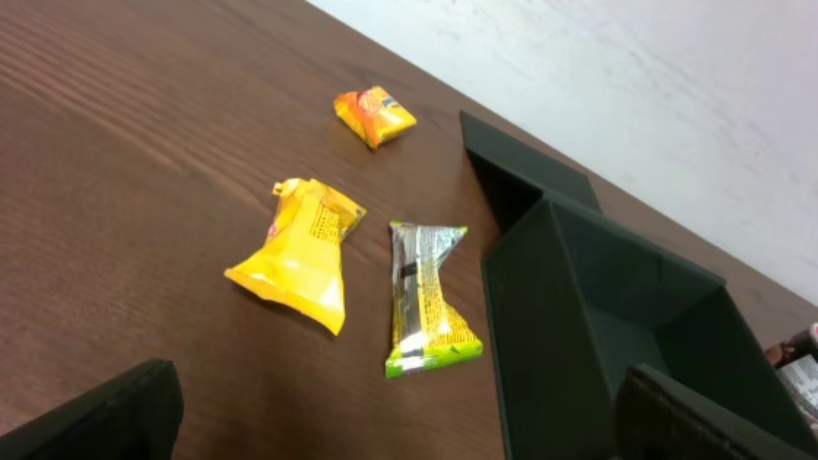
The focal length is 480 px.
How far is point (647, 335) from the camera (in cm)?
44.0
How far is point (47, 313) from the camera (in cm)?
20.9
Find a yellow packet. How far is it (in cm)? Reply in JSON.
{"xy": [370, 111], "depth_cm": 41.4}
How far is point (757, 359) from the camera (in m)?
0.357
